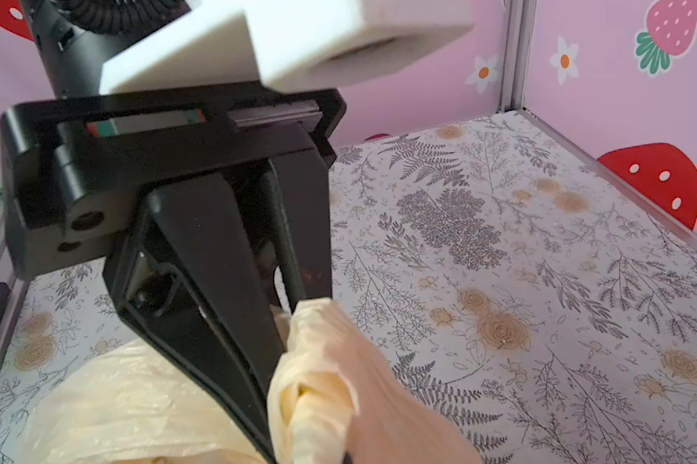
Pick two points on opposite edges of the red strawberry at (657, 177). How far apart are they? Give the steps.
Physical size ~ 6.5 cm
Opposite edges: (644, 195), (679, 149)
Size in the image = sqrt((679 - 644)**2 + (195 - 149)**2) = 58 px
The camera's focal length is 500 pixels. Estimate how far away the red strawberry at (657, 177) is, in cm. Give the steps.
Distance = focal length * physical size / size in the image = 500 * 6.5 / 58 = 56.0 cm
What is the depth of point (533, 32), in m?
0.772
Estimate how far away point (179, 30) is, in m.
0.100
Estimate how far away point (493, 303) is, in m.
0.489
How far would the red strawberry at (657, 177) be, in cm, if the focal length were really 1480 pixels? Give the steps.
Distance = focal length * physical size / size in the image = 1480 * 6.5 / 58 = 165.9 cm
